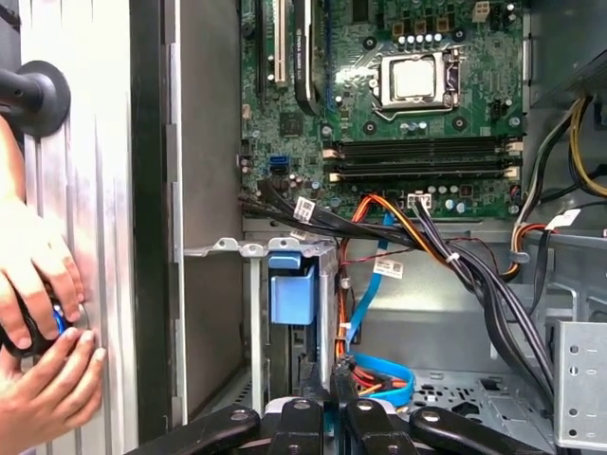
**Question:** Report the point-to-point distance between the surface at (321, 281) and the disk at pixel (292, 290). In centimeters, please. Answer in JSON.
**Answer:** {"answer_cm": 1.9}

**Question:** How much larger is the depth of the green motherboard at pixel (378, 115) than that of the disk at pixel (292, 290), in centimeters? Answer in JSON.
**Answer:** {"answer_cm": 12.2}

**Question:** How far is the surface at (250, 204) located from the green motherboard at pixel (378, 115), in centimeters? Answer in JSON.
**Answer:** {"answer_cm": 13.6}

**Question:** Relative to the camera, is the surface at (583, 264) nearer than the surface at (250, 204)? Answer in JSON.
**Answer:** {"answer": true}

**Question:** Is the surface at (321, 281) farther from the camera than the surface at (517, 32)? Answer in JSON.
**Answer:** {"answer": false}

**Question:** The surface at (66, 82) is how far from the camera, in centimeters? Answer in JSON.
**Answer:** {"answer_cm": 41.1}

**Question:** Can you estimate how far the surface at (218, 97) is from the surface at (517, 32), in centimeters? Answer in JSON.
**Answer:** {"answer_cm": 25.2}

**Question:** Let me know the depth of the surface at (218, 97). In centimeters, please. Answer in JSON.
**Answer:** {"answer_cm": 30.9}

